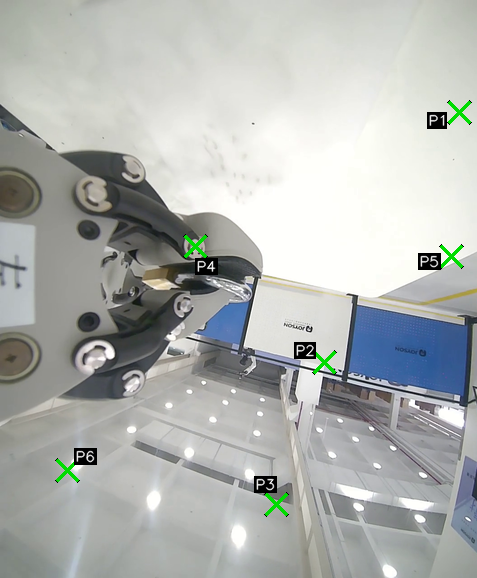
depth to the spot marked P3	3.3 metres.
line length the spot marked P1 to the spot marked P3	4.9 metres.
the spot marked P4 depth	0.1 metres.
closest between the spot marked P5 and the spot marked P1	The spot marked P1.
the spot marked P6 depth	3.1 metres.
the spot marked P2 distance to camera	2.6 metres.
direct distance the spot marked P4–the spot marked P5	0.4 metres.
